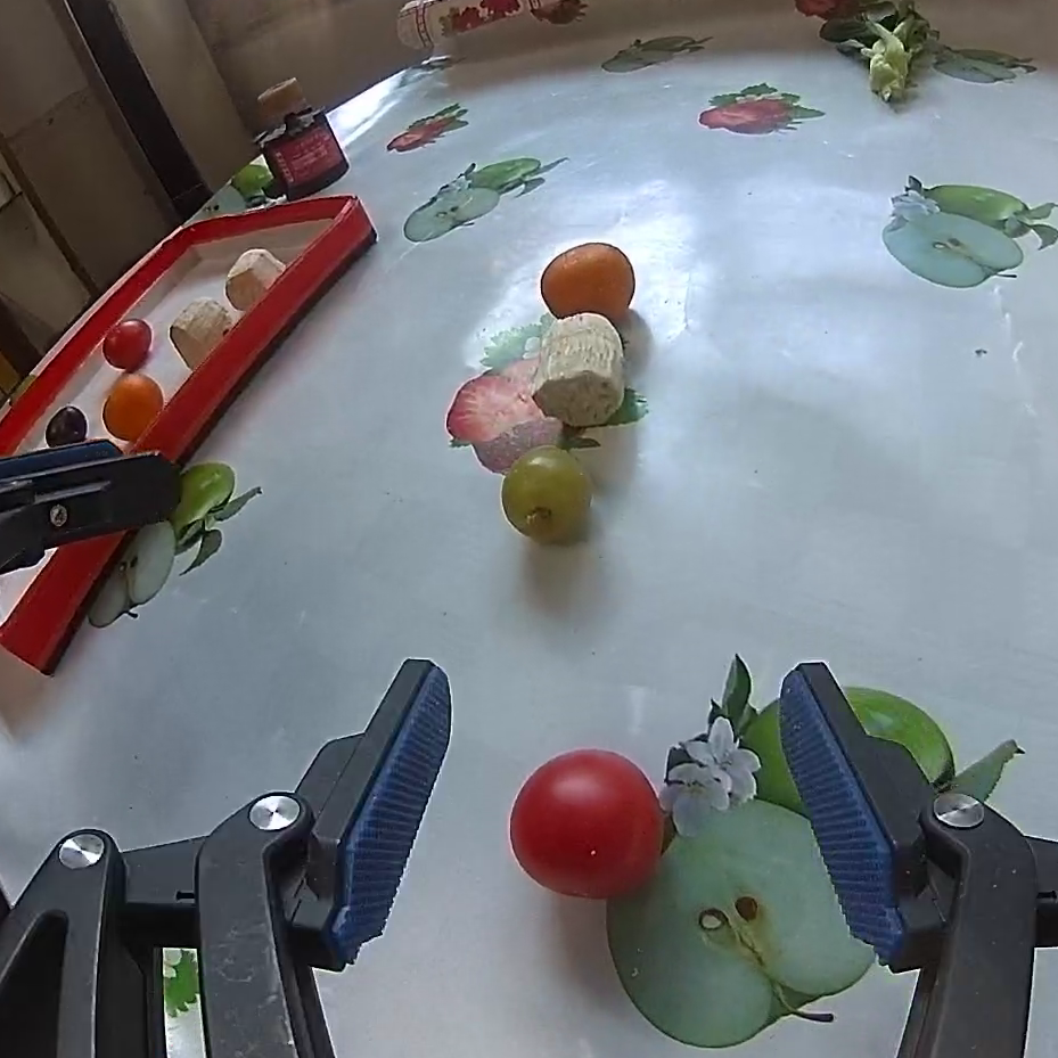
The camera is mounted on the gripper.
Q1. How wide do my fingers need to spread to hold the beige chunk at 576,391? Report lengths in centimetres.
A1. Maybe 2.8 centimetres.

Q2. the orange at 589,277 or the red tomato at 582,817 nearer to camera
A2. The nearer one is the red tomato.

